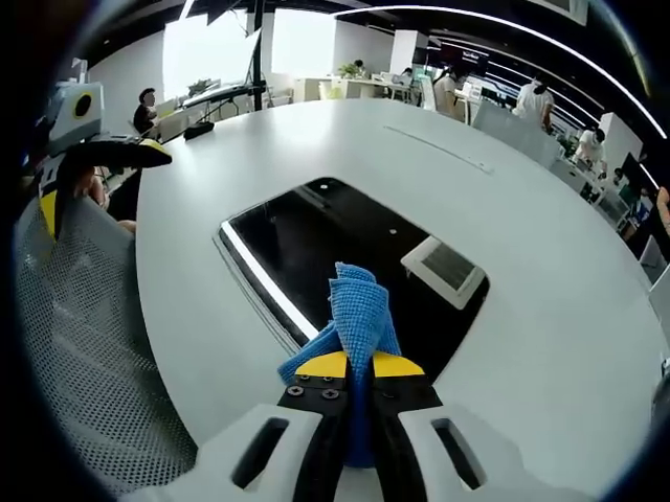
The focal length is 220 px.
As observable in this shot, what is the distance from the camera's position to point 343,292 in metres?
0.117

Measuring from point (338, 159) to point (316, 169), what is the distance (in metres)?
0.052

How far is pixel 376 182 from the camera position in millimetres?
280

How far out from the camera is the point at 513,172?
1.447ft

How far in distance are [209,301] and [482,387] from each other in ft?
0.700

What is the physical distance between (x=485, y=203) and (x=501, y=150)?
1.874 ft

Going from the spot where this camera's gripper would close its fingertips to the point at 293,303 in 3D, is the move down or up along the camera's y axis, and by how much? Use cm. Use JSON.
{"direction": "up", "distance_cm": 2.1}

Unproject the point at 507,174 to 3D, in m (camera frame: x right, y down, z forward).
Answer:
(0.389, -0.197, 0.412)

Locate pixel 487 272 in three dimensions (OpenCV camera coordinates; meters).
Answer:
(0.137, 0.018, 0.187)

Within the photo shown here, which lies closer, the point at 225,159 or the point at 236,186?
the point at 236,186

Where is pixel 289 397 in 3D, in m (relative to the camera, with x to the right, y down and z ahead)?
(-0.021, 0.050, 0.064)

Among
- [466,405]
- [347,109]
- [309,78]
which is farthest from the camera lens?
[309,78]

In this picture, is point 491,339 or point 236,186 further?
point 236,186

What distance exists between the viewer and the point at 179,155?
0.360 metres

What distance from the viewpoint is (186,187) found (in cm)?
25.9

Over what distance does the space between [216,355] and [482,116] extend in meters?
1.226

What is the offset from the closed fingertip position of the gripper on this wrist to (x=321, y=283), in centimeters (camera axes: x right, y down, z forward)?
(-3.1, -3.3, 3.5)

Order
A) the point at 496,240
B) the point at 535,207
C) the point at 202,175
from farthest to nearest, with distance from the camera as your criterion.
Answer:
1. the point at 535,207
2. the point at 202,175
3. the point at 496,240

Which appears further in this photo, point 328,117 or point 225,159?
point 328,117

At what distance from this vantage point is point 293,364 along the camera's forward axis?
11.6cm

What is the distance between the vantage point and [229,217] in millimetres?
214

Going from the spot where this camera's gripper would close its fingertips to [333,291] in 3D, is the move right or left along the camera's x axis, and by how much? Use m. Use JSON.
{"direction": "left", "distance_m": 0.019}

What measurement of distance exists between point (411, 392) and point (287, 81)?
17.919 ft

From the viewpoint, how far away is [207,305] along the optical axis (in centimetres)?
14.4

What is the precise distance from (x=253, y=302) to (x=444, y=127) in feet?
2.669

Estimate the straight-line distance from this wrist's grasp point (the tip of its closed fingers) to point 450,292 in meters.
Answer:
0.083

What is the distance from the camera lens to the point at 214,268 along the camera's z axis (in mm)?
168
